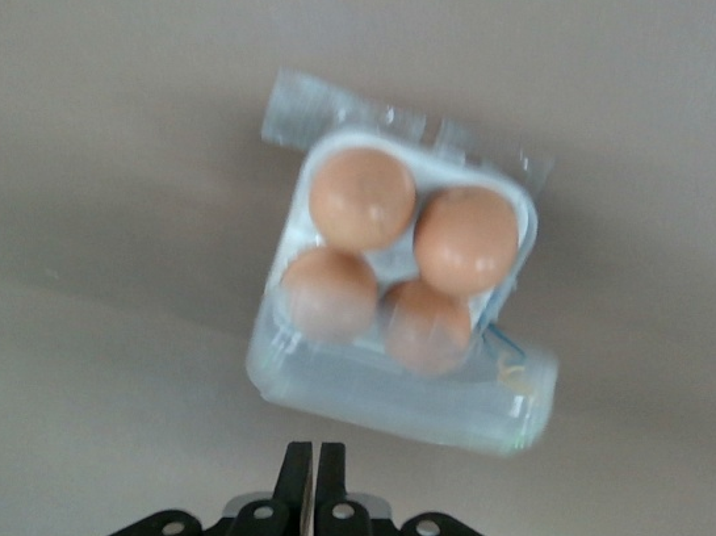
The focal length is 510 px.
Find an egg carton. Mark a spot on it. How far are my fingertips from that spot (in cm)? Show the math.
Where the fingertips would meet: at (315, 474), depth ≈ 16.4 cm
Egg carton: at (380, 407), depth ≈ 27.2 cm
Ahead = object depth − fingertip depth = 27.2 − 16.4 = 10.8 cm
Right of the fingertips ≈ 2.8 cm
Down from the fingertips ≈ 0.5 cm
Distance = √(ahead² + right² + down²) = √(10.8² + 2.8² + 0.5²) = 11.2 cm
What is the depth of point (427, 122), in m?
0.225
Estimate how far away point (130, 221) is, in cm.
25.0
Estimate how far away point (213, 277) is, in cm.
26.5
